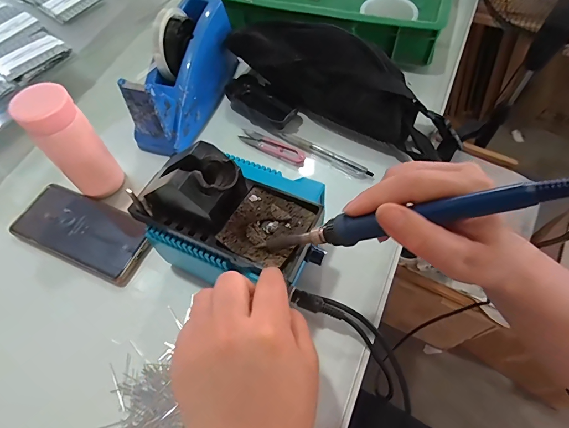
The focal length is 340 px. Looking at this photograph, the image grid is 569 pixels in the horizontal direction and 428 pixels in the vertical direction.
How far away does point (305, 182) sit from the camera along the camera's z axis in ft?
1.080

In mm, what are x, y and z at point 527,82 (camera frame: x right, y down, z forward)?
(774, -417, 1100)

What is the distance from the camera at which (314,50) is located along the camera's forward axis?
1.446 ft

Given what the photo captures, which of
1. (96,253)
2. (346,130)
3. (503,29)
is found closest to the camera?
(96,253)

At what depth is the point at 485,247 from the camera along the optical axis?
0.658 ft

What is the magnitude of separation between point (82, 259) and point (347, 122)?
1.192ft

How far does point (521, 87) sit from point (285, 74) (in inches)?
40.59

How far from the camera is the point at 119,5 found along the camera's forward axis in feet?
1.773

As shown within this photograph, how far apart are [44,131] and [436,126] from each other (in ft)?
1.519

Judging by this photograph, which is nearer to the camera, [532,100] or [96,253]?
[96,253]

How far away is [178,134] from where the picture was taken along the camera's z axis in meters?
0.443

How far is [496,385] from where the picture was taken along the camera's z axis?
95.2 centimetres

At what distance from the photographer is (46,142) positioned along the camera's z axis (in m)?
0.345

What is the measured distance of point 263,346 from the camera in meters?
0.181

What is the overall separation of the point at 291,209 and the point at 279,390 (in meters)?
0.158

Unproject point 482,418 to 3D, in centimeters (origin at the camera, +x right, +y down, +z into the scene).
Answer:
(52.4, 53.9, 91.2)

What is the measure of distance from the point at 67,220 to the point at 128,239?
0.261 feet

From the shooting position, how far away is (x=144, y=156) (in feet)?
1.520

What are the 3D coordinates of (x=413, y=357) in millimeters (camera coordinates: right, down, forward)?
(378, 422, 1014)

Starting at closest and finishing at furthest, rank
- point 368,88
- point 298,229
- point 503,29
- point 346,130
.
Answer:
point 298,229
point 368,88
point 346,130
point 503,29

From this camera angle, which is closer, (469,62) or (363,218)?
(363,218)

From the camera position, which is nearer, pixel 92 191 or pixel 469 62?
pixel 92 191

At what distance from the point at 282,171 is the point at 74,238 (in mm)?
260
